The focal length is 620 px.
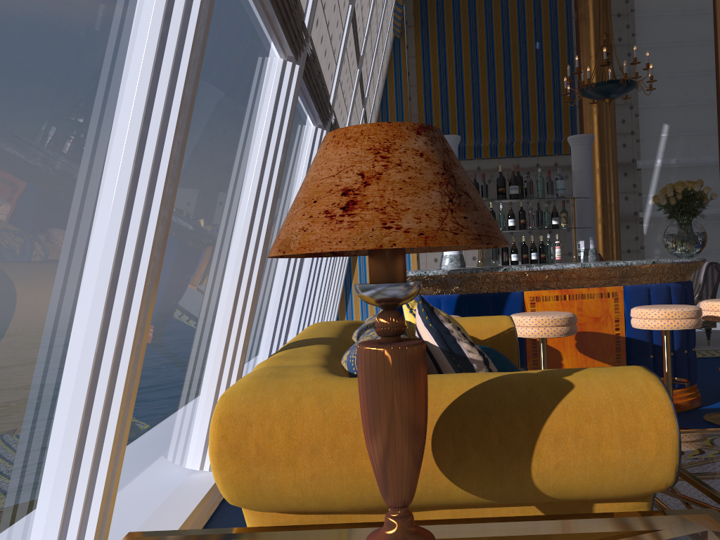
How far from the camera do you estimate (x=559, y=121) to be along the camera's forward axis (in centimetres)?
1051

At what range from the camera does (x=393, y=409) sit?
110cm

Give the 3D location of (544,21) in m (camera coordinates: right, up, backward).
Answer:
(2.88, 4.29, -10.49)

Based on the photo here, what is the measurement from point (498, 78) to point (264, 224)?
27.5 feet

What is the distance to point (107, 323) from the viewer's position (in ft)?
5.52

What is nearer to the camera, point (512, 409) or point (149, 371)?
point (512, 409)

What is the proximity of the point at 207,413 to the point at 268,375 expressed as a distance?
189cm

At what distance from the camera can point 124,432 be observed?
173 centimetres

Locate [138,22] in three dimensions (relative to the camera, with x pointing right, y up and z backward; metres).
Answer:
(-1.05, 1.13, -2.79)

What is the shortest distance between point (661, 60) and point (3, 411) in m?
18.5

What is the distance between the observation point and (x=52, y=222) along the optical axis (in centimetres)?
1834

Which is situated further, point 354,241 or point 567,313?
point 567,313

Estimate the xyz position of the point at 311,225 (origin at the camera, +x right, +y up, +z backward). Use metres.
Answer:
(-0.10, 0.08, -1.01)

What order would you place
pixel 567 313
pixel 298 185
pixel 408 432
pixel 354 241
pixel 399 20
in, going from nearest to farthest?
pixel 354 241 < pixel 408 432 < pixel 567 313 < pixel 298 185 < pixel 399 20

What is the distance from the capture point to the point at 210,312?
20.0 meters

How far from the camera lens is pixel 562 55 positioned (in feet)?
34.4

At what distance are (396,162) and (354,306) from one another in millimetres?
9752

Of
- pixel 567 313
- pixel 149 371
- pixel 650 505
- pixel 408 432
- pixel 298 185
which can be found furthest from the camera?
pixel 149 371

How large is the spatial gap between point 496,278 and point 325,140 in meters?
3.05

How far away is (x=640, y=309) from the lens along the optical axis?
3697 mm

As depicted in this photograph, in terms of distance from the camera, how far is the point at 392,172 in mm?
1004

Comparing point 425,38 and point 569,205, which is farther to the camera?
point 425,38

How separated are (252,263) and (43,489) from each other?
1.35m
